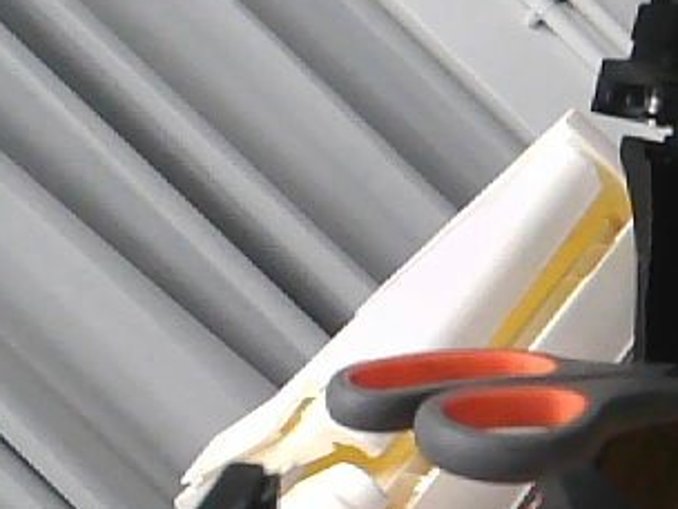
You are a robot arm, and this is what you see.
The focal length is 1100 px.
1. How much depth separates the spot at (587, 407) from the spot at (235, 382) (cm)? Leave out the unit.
61.4
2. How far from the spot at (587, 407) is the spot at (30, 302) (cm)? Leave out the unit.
67.9
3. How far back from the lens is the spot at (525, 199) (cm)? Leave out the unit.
39.9
